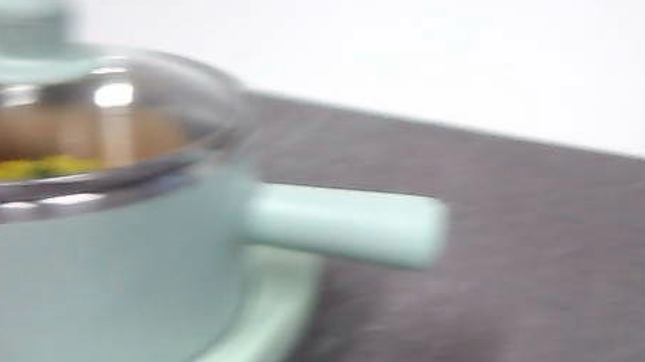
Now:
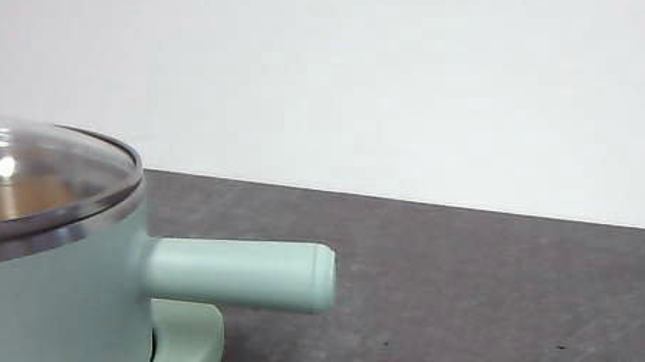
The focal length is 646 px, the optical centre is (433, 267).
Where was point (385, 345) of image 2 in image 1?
[470, 292]
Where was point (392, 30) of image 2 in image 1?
out of view
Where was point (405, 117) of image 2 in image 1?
[504, 43]
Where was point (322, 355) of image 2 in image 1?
[407, 298]
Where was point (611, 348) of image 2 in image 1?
out of view
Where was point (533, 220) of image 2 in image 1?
[633, 160]
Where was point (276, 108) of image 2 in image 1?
[370, 31]
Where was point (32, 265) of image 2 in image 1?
[135, 217]
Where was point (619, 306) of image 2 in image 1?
out of view
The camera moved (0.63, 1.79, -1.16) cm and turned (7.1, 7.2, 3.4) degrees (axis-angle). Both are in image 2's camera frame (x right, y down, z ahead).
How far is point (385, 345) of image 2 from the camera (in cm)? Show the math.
Match in image 1: (470, 292)
Lens distortion: small
With the camera's turn undone = (470, 292) rotated by (-7.1, -7.2, -3.4) degrees = (392, 373)
Disparity in y = 373 - 345 = 28 px
Pixels from centre = 373 - 267 = 106 px
Depth = (focal length * move down - pixels from centre * move ahead) / disparity = (646 * 1.79 - 106 * (-1.16)) / 28 = (1156.34 - (-122.96)) / 28 = 1279.3 / 28 = 45.7 cm
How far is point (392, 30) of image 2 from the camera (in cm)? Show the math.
Match in image 1: out of view, so can't triangulate
Depth ~ 67.8 cm
